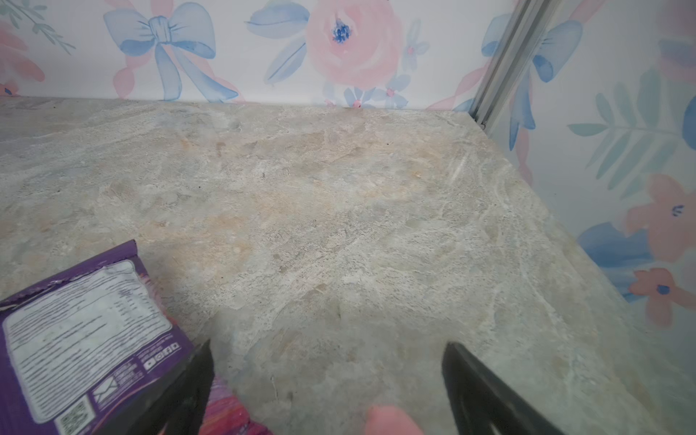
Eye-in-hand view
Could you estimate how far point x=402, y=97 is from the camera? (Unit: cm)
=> 42.0 centimeters
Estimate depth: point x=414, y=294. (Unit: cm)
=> 19.2 centimeters
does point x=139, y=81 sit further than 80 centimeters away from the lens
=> no
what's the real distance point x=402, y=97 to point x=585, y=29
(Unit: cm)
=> 22.0 centimeters
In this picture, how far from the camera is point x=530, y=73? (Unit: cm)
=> 35.4 centimeters
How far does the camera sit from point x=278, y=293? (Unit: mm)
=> 187 millimeters
